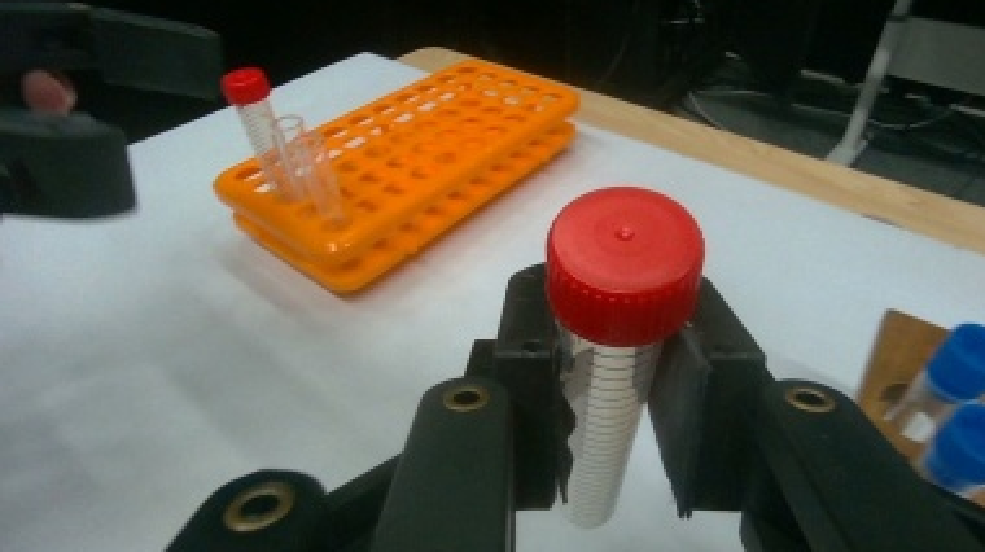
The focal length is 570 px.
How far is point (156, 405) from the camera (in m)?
0.284
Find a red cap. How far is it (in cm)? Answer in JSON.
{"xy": [623, 244], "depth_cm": 6.4}
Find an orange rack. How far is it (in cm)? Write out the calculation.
Position in the image: (434, 149)
Edges: (262, 243), (577, 98)
Size in the image = sqrt((577 - 262)^2 + (243 - 98)^2) = 347 px
True size: about 24.4 cm
Distance = focal length * true size / size in the image = 570 * 24.4 / 347 = 40.1 cm
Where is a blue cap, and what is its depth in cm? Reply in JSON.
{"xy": [975, 358], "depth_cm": 14.2}
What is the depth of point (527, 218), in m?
0.396
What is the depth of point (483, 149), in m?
0.379
